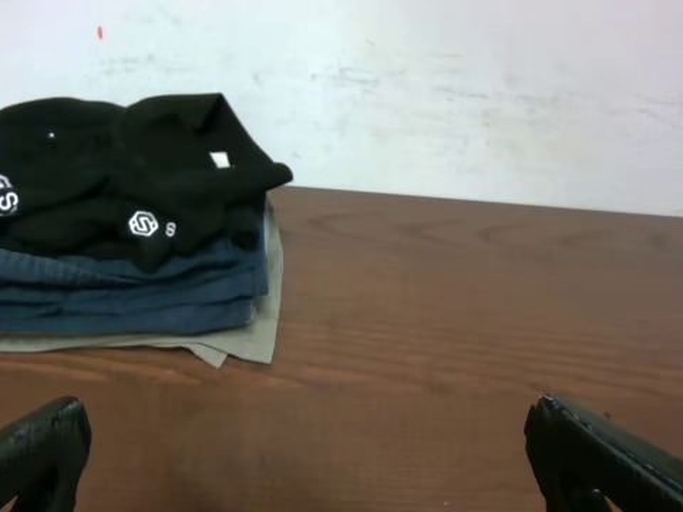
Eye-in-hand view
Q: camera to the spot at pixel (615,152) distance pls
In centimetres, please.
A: 63.4 centimetres
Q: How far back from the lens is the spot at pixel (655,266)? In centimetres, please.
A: 55.6 centimetres
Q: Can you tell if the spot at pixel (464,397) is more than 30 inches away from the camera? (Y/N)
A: N
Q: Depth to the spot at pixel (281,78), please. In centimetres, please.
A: 54.0 centimetres
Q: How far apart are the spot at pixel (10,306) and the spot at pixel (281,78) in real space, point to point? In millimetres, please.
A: 377 millimetres
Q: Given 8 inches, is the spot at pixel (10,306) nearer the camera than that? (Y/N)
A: N
